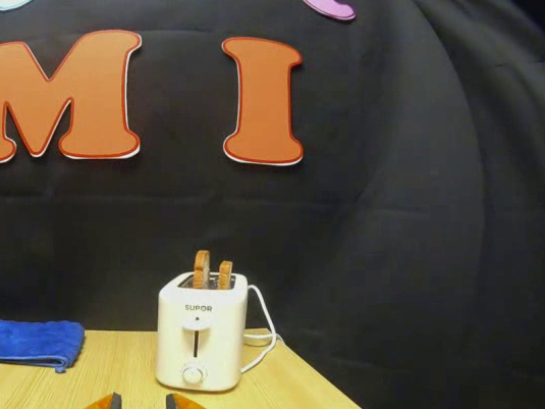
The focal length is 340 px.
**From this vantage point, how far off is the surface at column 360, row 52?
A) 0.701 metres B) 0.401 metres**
A

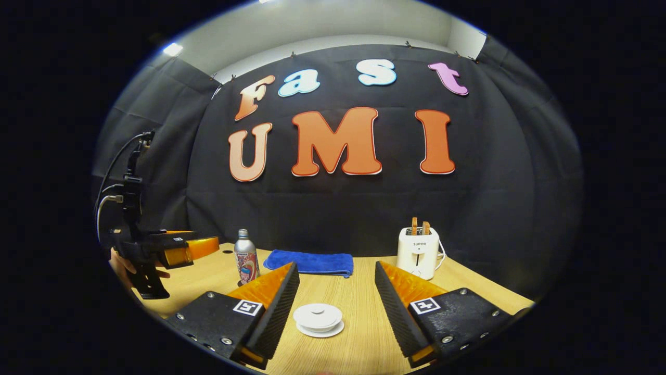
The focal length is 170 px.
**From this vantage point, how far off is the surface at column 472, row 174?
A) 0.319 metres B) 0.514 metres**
B

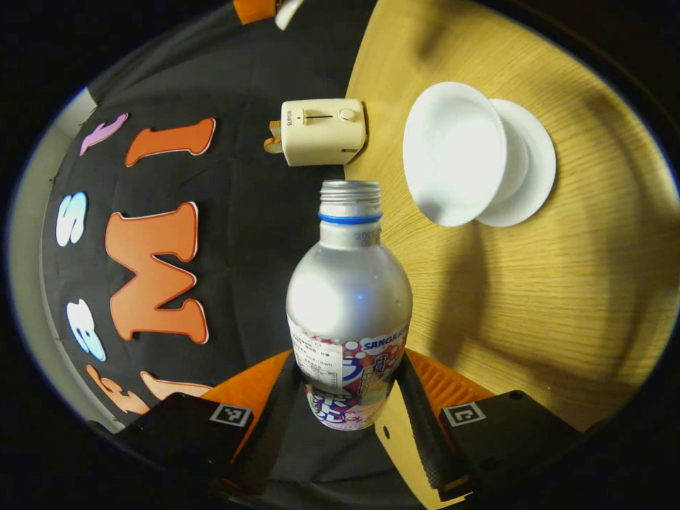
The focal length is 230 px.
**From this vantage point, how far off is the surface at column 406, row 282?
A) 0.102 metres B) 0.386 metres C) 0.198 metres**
A

